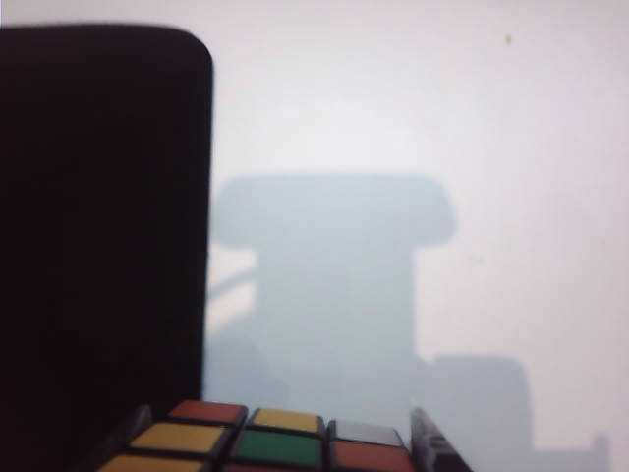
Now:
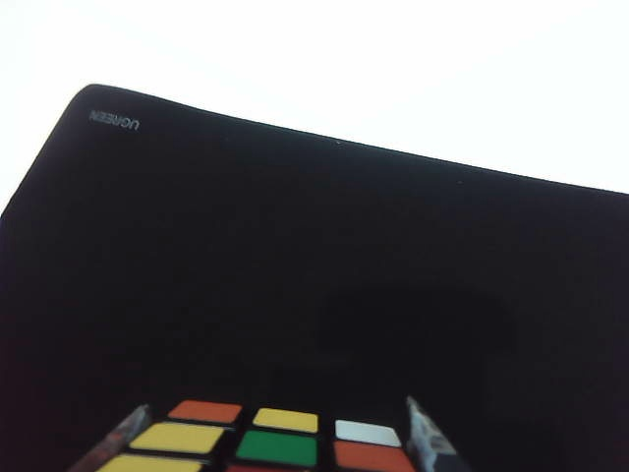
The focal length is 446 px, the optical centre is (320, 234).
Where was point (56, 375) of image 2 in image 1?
out of view
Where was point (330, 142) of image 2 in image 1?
out of view
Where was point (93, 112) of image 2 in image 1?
out of view
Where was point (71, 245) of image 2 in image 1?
out of view
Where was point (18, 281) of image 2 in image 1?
out of view
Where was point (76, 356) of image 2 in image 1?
out of view
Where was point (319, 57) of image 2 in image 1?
out of view
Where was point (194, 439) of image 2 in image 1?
on the gripper
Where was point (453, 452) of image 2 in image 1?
on the gripper
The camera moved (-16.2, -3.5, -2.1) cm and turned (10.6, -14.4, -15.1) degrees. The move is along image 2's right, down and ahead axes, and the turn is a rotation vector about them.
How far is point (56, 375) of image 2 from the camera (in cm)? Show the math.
In image 1: out of view, so can't triangulate
Depth by eye ≈ 22.1 cm
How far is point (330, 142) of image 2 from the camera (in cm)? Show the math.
In image 1: out of view, so can't triangulate
Depth by eye ≈ 24.7 cm
